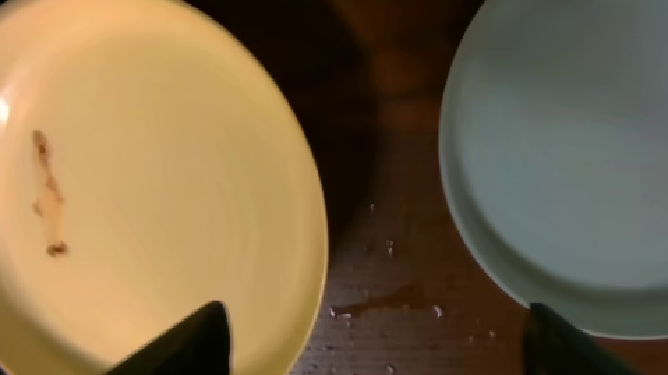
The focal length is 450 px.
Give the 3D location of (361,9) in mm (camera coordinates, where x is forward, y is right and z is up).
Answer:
(199, 13, 80)

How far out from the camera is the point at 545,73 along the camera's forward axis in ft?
0.637

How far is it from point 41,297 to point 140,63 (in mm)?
123

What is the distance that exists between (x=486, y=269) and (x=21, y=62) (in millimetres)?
222

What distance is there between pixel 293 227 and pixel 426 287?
2.97 inches

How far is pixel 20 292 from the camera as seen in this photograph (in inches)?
8.79

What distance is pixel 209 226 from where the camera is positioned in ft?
0.687

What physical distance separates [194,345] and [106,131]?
0.521 feet

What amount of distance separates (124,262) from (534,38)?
8.40 inches

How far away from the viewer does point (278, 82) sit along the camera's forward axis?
0.686 ft

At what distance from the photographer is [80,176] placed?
0.213 metres

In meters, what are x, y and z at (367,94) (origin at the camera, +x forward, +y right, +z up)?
(0.206, 0.016, 0.043)

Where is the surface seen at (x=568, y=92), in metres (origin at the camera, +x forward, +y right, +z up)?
(0.195, 0.106, 0.043)

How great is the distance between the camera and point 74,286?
0.737ft

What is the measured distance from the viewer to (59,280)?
0.738 feet

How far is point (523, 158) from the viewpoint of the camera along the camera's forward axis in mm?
202

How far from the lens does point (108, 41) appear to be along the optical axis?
0.192 meters

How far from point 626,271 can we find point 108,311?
9.82 inches
